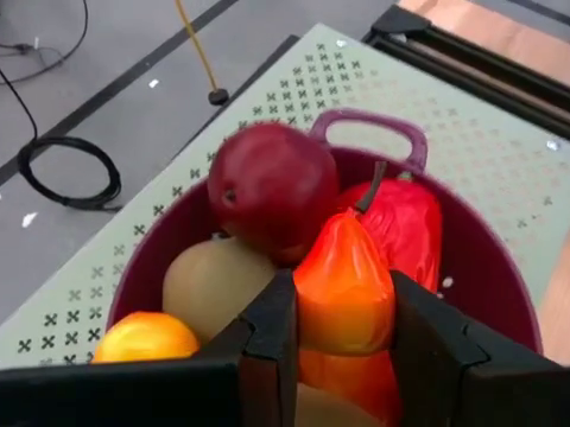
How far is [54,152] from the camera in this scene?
1.437 meters

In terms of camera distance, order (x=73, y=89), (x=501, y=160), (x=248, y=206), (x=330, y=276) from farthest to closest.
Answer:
(x=73, y=89)
(x=501, y=160)
(x=248, y=206)
(x=330, y=276)

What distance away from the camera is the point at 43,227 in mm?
1316

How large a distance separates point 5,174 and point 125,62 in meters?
0.646

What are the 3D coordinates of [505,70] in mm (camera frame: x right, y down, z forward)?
(277, -180, 466)

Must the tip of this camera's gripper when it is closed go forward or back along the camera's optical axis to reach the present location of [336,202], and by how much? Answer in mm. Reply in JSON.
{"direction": "forward", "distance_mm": 35}

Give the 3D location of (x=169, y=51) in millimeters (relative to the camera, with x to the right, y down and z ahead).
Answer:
(-496, -699, 1687)

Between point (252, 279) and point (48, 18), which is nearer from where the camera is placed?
point (252, 279)

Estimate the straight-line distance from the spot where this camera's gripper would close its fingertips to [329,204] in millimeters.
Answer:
37

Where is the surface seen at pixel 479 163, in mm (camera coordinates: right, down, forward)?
(123, -32, 236)

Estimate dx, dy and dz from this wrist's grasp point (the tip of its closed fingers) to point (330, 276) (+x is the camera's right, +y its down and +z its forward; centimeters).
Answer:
(-0.6, -0.5, -1.9)

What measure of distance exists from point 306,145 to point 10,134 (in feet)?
5.721

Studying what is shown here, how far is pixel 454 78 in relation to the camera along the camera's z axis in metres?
0.465

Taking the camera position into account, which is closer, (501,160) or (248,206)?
(248,206)

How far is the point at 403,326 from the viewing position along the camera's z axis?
0.084 meters

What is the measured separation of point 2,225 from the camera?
1.324 meters

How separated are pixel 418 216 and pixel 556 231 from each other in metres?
0.131

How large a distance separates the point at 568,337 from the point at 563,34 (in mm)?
2001

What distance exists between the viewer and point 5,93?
1602mm

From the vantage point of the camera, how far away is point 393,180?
6.13 inches

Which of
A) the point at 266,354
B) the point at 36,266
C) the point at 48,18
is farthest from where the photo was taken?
the point at 48,18

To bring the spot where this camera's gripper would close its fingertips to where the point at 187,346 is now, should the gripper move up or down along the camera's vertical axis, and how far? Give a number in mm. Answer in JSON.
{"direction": "down", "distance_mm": 21}

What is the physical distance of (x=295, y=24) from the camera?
1.736 m

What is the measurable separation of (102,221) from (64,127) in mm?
466

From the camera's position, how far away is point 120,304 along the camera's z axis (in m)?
0.134

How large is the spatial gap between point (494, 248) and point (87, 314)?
19.3cm

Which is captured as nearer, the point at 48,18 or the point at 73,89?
the point at 73,89
